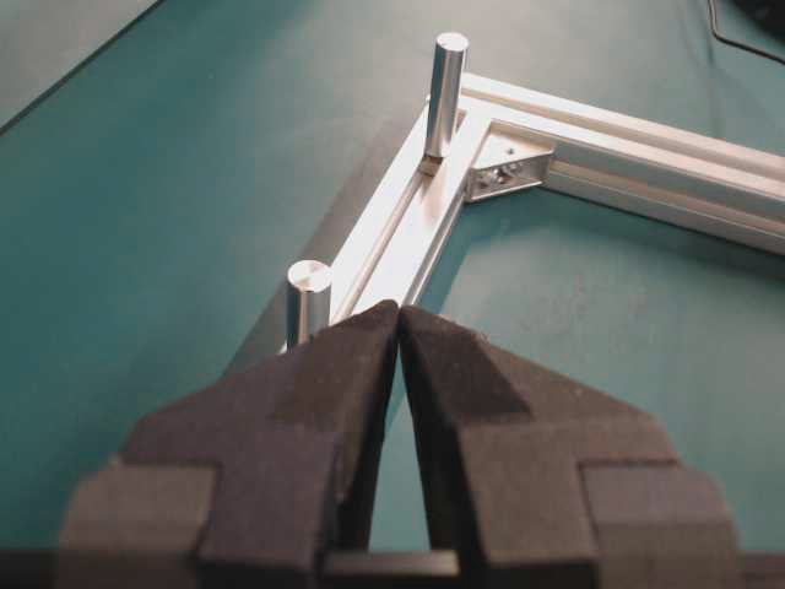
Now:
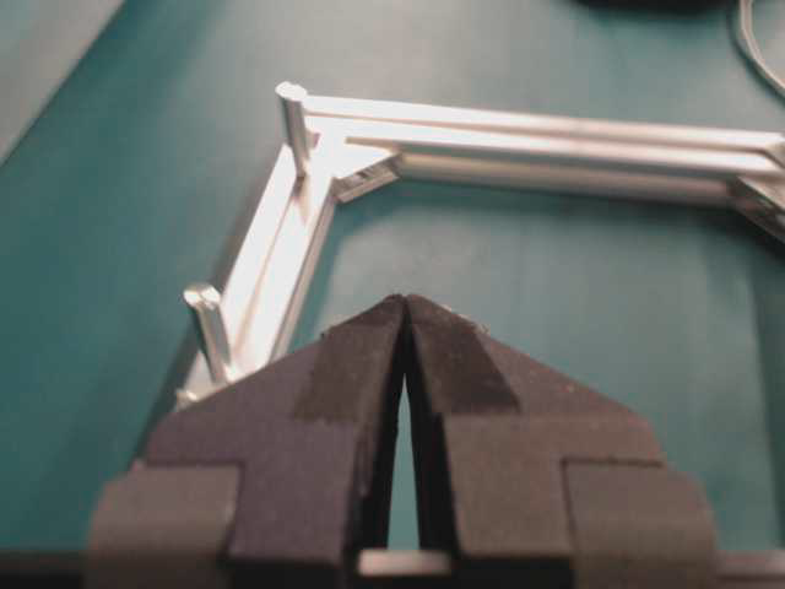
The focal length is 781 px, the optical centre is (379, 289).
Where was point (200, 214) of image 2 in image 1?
[296, 182]
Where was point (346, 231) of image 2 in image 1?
[475, 239]
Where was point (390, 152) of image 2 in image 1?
[539, 150]
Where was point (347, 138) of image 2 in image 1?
[492, 122]
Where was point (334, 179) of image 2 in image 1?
[470, 170]
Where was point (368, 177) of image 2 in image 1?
[508, 176]
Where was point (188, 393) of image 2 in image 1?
hidden
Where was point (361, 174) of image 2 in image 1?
[500, 171]
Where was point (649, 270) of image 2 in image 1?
out of view
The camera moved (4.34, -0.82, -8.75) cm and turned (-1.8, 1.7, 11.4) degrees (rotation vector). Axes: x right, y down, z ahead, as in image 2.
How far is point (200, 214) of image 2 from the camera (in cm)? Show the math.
Match in image 1: (296, 182)
Lens distortion: small
Corrected for the turn = (296, 182) rotated by (1.8, -1.7, -11.4) degrees = (250, 178)
Shift in x = 250 - 200 = 50 px
Pixels from centre = 250 - 379 = -129 px
Depth = (focal length · move right - pixels from centre · move ahead) / shift = (781 · 4.34 - (-129) · (-8.75)) / 50 = (3389.54 - 1128.75) / 50 = 2260.79 / 50 = 45.2 cm
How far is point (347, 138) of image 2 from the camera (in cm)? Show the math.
Match in image 1: (492, 122)
Lens distortion: small
Corrected for the turn = (492, 122) rotated by (1.8, -1.7, -11.4) degrees = (432, 80)
Shift in x = 432 - 347 = 85 px
Pixels from centre = 432 - 379 = 53 px
Depth = (focal length · move right - pixels from centre · move ahead) / shift = (781 · 4.34 - 53 · (-8.75)) / 85 = (3389.54 - (-463.75)) / 85 = 3853.29 / 85 = 45.3 cm
